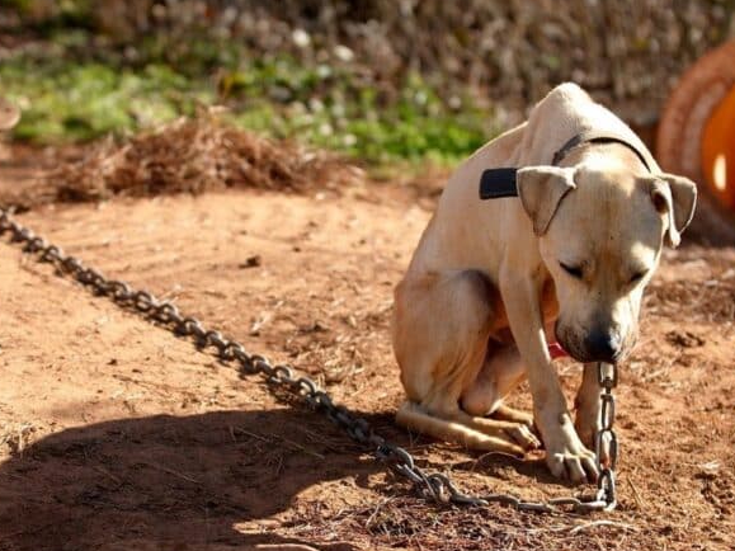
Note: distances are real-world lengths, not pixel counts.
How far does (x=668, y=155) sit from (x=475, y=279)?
465cm

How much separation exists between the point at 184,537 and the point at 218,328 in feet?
8.15

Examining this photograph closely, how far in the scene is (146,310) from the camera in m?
6.86

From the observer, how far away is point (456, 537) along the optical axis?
457cm

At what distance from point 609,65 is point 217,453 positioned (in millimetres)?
8422

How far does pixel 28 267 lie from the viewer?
733 cm

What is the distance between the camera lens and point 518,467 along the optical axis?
5.31 meters

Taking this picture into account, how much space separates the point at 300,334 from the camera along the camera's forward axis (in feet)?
22.7

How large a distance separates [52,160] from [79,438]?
18.4ft

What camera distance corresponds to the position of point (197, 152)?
942 cm

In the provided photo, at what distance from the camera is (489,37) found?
12.9m

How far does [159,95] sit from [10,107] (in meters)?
3.51

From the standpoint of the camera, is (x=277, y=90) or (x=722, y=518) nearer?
(x=722, y=518)

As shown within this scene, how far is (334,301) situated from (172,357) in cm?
132

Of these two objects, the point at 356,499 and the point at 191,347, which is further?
the point at 191,347

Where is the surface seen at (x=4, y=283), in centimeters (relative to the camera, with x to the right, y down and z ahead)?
(-188, 4, 695)

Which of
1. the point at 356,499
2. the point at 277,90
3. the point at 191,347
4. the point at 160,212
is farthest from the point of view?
the point at 277,90

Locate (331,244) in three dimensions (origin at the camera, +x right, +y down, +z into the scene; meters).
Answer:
(-0.22, -0.19, 8.39)

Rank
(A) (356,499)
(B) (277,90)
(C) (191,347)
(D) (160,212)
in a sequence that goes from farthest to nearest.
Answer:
1. (B) (277,90)
2. (D) (160,212)
3. (C) (191,347)
4. (A) (356,499)

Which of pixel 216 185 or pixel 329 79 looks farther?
pixel 329 79

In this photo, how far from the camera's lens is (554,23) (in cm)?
1293

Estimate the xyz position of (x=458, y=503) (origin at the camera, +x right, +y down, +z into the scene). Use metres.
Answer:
(0.33, 0.82, 4.86)

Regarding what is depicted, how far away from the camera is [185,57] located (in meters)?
12.6
